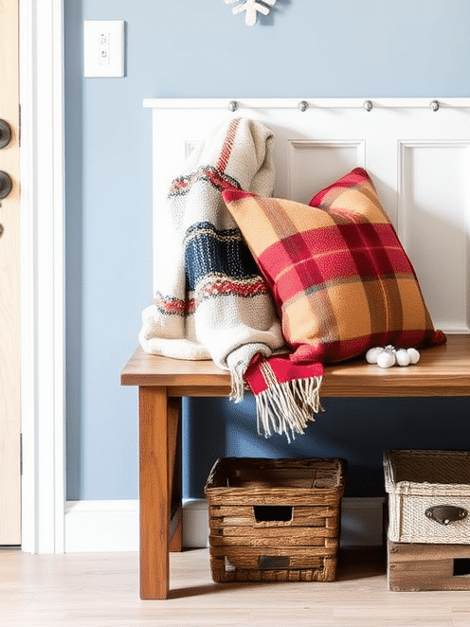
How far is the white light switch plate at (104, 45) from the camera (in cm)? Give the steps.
Edges: (104, 20), (104, 77)
Physical size: about 13.5 cm
Size in the image = 77 - 20 = 57 px
Focal length: about 1270 px
Distance from the camera = focal length * physical size / size in the image = 1270 * 13.5 / 57 = 300.8 cm
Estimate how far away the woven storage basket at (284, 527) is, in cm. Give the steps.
Edges: (208, 519), (340, 519)
Physical size: about 28.9 cm
Size in the image = 340 - 208 = 132 px
Distance from the camera = focal length * physical size / size in the image = 1270 * 28.9 / 132 = 278.1 cm
